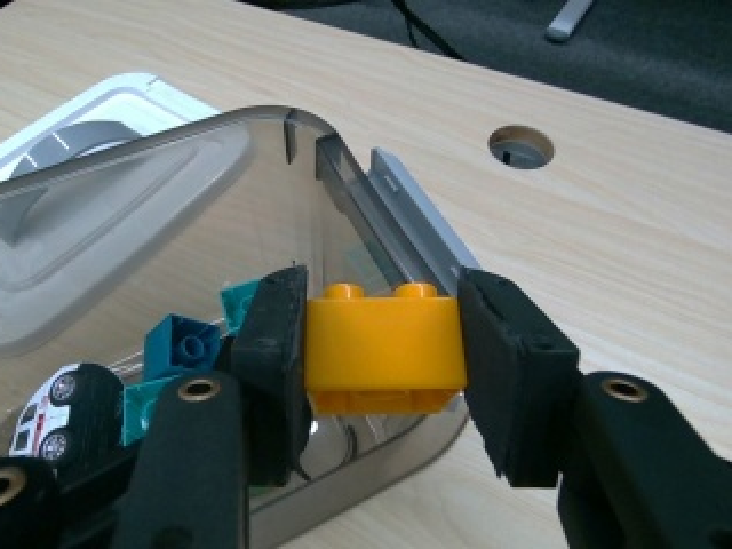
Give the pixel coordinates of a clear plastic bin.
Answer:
[85,229]

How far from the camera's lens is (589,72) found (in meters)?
1.494

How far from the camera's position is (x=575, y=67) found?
150.8cm

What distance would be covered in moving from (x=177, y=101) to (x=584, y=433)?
1.386 ft

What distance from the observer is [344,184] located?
197 millimetres

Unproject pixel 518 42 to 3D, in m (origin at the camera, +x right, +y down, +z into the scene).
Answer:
(0.476, -0.731, 1.583)

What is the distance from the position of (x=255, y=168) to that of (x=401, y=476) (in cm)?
15.6

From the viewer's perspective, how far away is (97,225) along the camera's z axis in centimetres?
22.2

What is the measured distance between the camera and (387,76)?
0.439 meters

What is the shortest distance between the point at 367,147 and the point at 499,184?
104mm

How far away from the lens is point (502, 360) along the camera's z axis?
0.078 m

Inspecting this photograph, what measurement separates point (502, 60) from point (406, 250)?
1.549 meters

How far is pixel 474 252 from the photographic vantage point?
333mm

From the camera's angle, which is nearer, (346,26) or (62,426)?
(62,426)

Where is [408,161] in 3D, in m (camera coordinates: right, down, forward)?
(0.032, -0.086, 0.380)

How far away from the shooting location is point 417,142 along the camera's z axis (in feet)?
1.286

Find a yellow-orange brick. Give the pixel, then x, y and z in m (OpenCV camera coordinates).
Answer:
(383,344), at (0.003, 0.013, 0.095)

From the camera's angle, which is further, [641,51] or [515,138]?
[641,51]

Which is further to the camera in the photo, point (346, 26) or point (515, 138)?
point (346, 26)
